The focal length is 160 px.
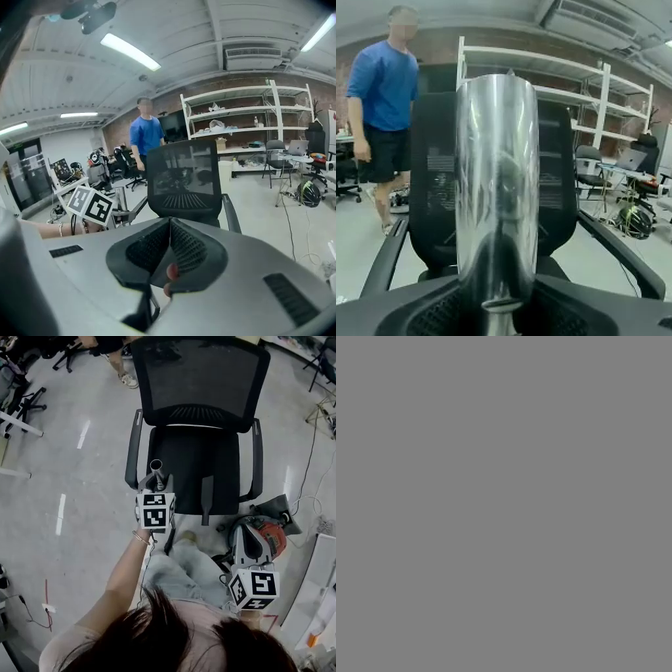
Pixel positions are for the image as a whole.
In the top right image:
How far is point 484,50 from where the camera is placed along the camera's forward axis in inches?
79.12

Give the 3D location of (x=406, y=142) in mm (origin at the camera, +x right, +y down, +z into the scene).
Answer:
(-707, -206, 1111)

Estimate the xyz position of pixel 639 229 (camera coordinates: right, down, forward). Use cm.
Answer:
(157.2, 64.3, 153.4)

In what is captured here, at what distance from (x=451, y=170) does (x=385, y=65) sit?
0.907 m

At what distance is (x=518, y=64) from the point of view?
8.236ft

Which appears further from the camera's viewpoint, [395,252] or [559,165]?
[559,165]

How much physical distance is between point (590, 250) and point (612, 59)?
11.896 feet

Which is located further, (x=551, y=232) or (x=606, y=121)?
(x=606, y=121)

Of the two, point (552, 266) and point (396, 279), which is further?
point (396, 279)

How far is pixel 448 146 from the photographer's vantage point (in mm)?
439

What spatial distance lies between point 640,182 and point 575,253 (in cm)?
176.7

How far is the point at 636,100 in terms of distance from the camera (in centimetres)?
299.1

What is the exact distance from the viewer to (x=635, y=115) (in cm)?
247.1

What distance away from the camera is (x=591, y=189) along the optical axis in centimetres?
280.1

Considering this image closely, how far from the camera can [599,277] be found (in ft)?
3.272

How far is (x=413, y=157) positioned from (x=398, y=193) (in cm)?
176.9

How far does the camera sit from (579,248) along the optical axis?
4.378 feet
